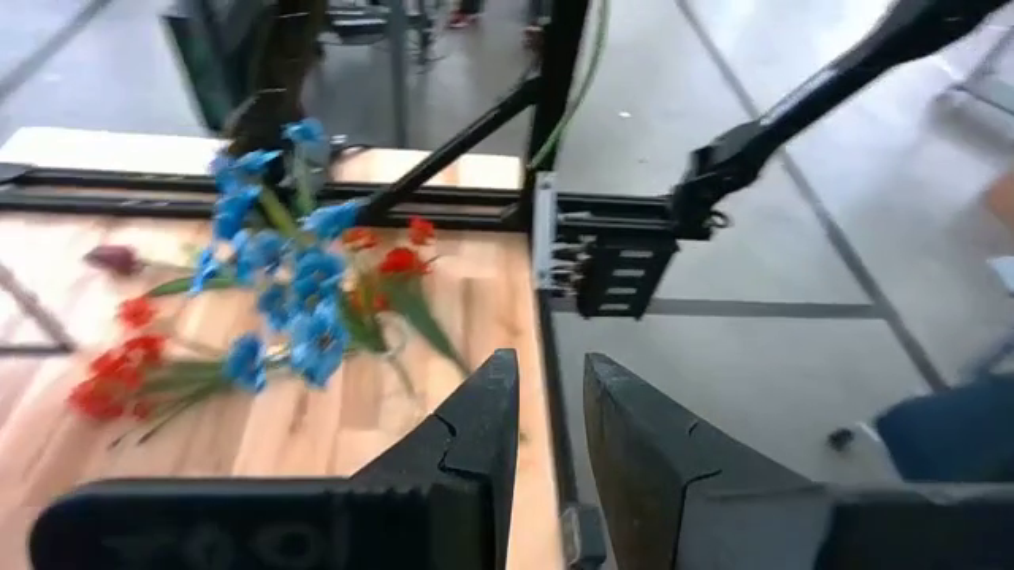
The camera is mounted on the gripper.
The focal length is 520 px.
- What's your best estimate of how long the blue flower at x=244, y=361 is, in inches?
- Taking its longest dimension, the blue flower at x=244, y=361 measures about 1.2 inches.
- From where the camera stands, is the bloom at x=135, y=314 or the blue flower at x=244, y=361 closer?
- Out of the bloom at x=135, y=314 and the blue flower at x=244, y=361, closest to the camera is the blue flower.
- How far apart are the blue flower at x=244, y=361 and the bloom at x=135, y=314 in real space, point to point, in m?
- A straight line from the blue flower at x=244, y=361 to the bloom at x=135, y=314 would be 0.394 metres long.
